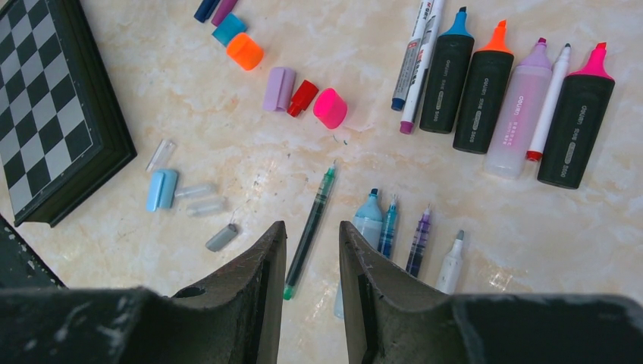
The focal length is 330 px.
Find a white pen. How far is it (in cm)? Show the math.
Position in the image: (561, 66)
Opposite edges: (532, 160), (568, 43)
Span in pixels = √((568 - 532)² + (160 - 43)²) = 122 px
True span ≈ 8.7 cm
Depth = focal length × true span / span in pixels = 330 × 8.7 / 122 = 23.5 cm
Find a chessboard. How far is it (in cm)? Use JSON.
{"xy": [65, 140], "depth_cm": 36.2}
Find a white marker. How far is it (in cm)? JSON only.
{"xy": [416, 87], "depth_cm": 25.8}
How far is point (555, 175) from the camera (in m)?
0.214
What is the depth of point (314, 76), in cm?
30.4
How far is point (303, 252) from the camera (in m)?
0.274
